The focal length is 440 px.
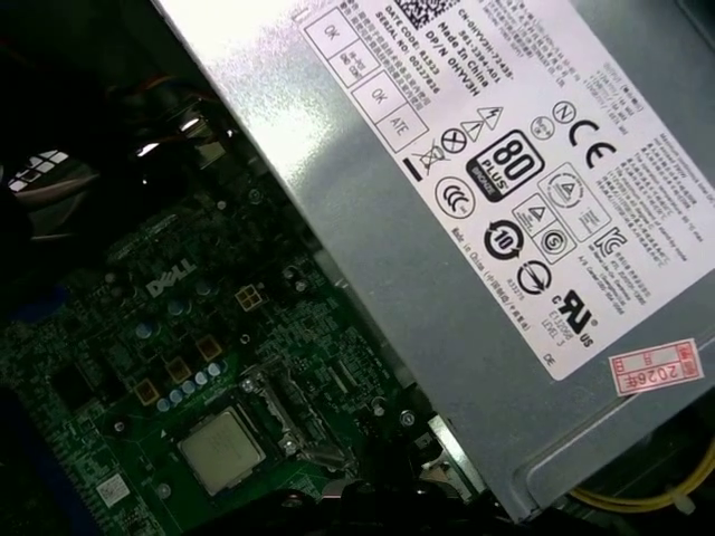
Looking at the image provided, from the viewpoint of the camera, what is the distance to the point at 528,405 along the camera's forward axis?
0.075 meters

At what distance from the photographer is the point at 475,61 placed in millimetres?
78

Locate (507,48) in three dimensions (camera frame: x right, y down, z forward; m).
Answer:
(0.027, -0.040, 0.078)

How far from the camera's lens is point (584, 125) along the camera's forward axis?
0.077 metres

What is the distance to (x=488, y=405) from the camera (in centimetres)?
7.5

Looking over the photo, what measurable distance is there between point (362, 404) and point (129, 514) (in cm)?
12.5

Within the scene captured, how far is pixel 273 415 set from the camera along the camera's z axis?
0.214 meters

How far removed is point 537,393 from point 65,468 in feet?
0.769

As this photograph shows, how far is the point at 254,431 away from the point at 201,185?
0.117 meters

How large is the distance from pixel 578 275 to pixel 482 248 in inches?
0.68

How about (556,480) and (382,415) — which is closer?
(556,480)

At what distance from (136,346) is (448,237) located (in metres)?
0.192

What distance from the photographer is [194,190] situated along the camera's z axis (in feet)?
0.631

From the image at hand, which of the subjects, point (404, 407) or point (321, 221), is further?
point (404, 407)

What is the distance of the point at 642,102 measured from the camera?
3.03 inches

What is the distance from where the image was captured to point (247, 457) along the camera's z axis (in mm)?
209

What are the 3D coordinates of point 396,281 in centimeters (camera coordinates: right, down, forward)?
(0.7, 0.1, 7.7)

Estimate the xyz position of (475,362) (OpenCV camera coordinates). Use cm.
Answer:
(2.0, 1.5, 7.5)

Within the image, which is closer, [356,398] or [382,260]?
[382,260]

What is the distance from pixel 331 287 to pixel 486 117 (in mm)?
149

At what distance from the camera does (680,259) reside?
2.98 inches
